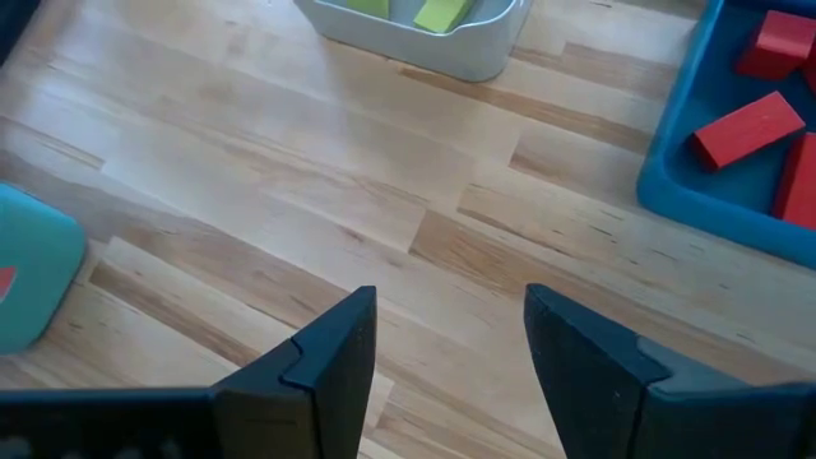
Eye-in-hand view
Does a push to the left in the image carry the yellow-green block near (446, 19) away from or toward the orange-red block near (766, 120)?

away from

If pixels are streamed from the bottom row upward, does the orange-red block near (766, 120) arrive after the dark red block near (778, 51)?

no

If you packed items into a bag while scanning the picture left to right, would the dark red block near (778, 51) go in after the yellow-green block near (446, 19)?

yes

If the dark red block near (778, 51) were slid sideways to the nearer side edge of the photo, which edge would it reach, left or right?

right

